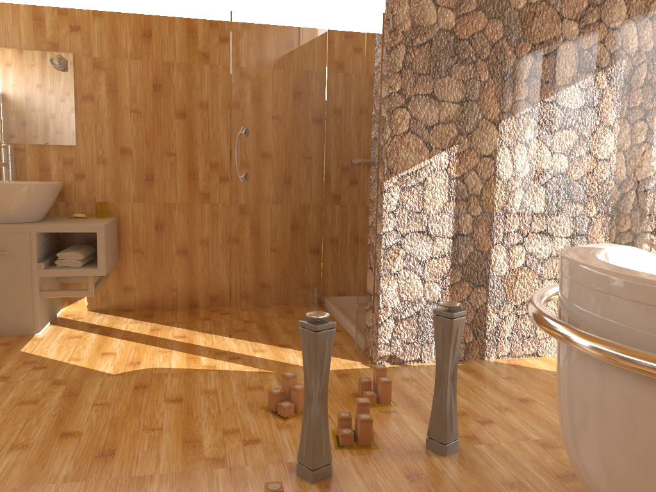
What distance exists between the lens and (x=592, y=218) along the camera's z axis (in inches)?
107

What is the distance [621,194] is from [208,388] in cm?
210

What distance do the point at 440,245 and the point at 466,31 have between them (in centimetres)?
93

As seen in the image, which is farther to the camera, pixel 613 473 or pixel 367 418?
pixel 367 418

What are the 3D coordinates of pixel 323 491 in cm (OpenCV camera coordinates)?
(-1, 68, 157)

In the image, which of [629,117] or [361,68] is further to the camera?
[361,68]

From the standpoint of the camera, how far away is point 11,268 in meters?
2.86

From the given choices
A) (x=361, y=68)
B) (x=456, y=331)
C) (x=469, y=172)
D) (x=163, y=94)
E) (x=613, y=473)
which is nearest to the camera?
(x=613, y=473)

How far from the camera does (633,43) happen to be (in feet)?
8.63

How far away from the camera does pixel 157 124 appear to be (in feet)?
11.1

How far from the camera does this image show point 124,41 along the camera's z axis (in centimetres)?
329

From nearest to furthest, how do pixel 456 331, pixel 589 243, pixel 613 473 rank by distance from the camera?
pixel 613 473 → pixel 456 331 → pixel 589 243

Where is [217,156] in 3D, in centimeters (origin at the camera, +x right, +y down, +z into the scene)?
(-68, -55, 349)

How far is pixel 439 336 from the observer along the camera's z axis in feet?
5.78

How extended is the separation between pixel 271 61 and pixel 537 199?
59.7 inches

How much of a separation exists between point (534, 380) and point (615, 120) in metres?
1.28

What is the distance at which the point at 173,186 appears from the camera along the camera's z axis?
3.46 m

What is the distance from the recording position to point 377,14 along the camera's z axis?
2421 mm

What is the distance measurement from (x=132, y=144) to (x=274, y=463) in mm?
2312

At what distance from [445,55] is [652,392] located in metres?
1.76

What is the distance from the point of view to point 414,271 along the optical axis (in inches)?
99.9

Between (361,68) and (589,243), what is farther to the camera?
(361,68)

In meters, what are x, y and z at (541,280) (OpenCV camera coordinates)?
(1.01, 0.17, 2.69)
